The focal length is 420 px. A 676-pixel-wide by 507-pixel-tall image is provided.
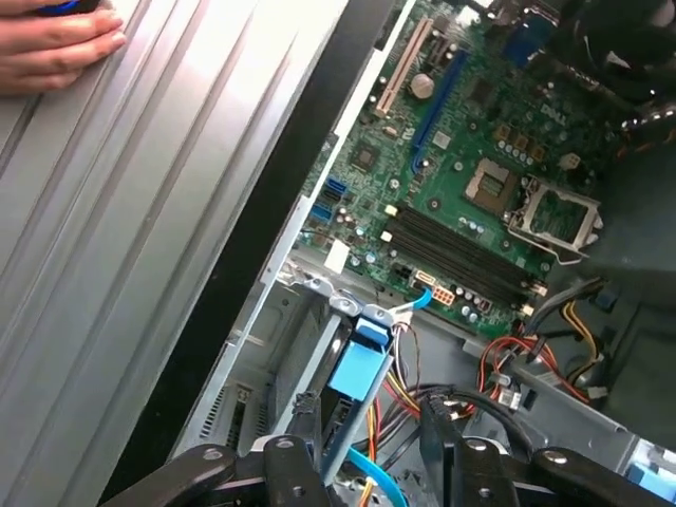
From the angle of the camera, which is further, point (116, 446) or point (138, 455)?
point (116, 446)

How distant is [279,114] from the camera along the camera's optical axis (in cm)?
36.0

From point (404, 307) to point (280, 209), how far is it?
0.515ft

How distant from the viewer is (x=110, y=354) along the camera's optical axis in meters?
0.355

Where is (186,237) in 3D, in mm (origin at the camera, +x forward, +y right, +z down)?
(357, -130, -18)

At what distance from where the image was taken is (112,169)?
345mm

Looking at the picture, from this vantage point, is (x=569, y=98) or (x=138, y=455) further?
(x=569, y=98)

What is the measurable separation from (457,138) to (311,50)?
14.9 centimetres

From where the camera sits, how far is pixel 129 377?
0.359 meters

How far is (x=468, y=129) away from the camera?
36.5cm

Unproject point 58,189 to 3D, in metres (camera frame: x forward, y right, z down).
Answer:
(0.340, -0.230, -0.057)

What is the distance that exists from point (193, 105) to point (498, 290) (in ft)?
1.014

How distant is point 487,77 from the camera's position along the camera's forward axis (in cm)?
36.4

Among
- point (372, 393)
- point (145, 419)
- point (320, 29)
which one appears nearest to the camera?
point (145, 419)

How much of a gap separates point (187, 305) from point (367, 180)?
188mm

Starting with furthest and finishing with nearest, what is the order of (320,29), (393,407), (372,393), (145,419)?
(320,29) → (393,407) → (372,393) → (145,419)

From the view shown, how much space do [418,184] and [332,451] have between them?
0.229 metres

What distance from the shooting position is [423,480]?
390mm

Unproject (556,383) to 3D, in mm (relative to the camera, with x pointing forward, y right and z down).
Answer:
(344, 181, 104)

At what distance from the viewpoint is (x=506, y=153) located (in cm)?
37.0

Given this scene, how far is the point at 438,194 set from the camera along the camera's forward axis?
36.5 centimetres

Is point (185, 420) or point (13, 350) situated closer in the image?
point (185, 420)

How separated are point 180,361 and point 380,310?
100 millimetres
